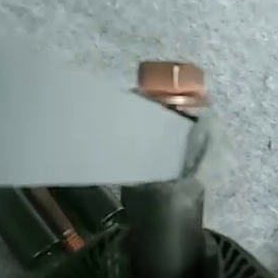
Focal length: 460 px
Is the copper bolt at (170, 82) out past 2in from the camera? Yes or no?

yes

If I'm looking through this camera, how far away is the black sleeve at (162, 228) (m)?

~0.11m

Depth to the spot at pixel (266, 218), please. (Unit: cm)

~24cm

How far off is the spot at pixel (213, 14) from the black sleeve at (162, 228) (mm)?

~257mm

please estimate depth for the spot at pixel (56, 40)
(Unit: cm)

~27cm

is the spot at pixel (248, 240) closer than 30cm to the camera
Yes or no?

yes

